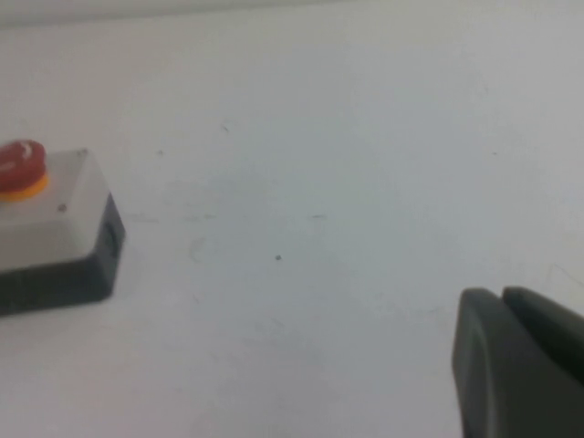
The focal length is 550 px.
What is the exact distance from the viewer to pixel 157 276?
1.164 feet

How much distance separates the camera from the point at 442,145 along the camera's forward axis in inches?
16.74

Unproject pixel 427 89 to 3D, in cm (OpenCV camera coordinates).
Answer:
(12.8, -12.2, 49.8)

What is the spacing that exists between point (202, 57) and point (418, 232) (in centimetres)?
38.2

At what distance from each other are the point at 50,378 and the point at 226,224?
0.481ft

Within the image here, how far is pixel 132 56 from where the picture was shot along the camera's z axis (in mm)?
662

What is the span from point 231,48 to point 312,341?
44.1cm

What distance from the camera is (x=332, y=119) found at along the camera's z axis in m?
0.479

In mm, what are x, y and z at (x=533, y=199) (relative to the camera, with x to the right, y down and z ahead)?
(162, -17, 361)

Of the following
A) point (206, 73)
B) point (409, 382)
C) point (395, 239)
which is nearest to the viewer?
point (409, 382)

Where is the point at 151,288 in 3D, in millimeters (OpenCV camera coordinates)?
(-84, 40, 347)

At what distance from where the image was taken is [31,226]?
30.9 centimetres

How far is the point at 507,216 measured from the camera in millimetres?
351

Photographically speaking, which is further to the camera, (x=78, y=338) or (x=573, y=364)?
(x=78, y=338)

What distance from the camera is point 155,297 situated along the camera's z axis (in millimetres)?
340

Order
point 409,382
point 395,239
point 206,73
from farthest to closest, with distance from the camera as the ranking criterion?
point 206,73 > point 395,239 > point 409,382

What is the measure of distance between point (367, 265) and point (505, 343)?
0.854 feet

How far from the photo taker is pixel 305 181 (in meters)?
0.413

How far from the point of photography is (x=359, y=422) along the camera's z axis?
0.257 meters

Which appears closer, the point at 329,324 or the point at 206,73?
the point at 329,324

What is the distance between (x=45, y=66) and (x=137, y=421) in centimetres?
53.7

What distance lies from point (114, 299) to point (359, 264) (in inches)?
6.04

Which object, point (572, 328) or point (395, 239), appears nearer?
point (572, 328)
